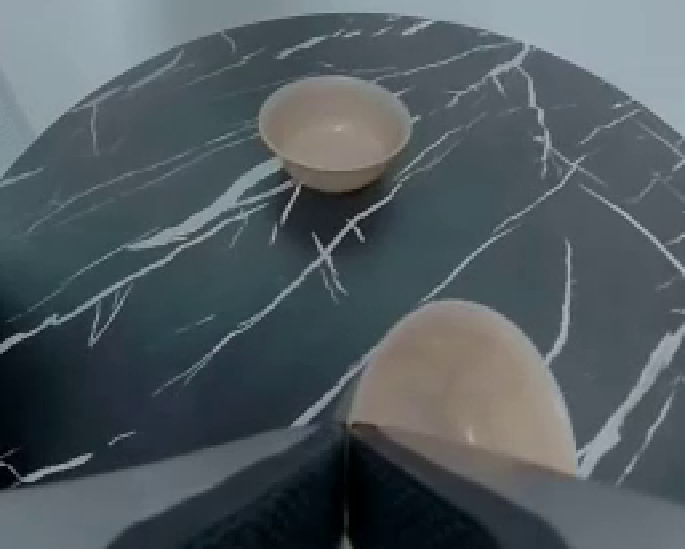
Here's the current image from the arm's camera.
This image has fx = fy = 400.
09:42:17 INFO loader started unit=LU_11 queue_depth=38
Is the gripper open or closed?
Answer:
The gripper is closed.
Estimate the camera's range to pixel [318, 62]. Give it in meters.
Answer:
0.427 m
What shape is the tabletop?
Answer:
The tabletop is round.
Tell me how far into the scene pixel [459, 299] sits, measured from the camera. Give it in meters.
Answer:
0.278 m
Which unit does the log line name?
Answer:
The log line names unit LU_11.
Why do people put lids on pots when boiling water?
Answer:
A lid traps heat, so the water boils faster.
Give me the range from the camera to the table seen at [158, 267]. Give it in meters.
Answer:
0.279 m
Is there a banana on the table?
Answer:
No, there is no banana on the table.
